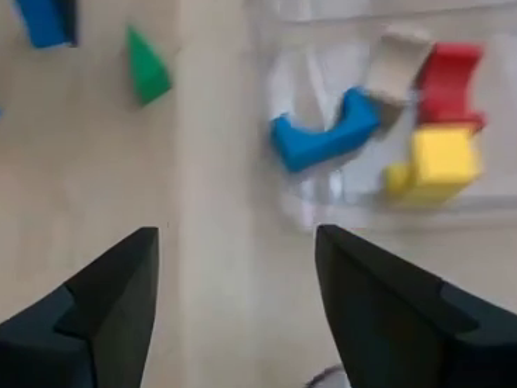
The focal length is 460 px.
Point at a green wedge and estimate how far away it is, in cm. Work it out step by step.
Location: (148, 65)
Opposite edges: (139, 32), (154, 99)
Span in the image = sqrt((154 - 139)^2 + (99 - 32)^2) = 69 px
Real span: about 5.1 cm
Distance from the camera = focal length * real span / span in the image = 460 * 5.1 / 69 = 34.0 cm
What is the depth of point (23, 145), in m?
0.348
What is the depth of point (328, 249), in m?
0.097
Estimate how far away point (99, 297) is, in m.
0.071
